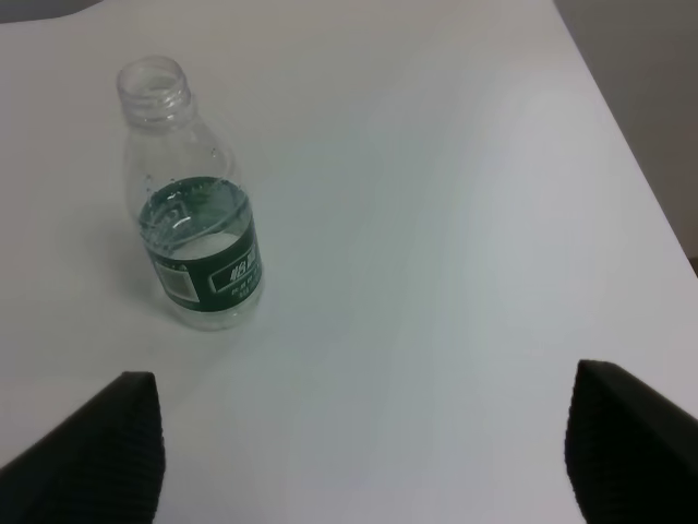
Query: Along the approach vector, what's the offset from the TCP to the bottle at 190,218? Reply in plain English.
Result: Only counting the approach direction, the bottle at 190,218 is forward of the fingertip plane by 20.8 cm.
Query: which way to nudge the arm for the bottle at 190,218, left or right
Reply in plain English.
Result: With respect to the fingers, the bottle at 190,218 is located on the left.
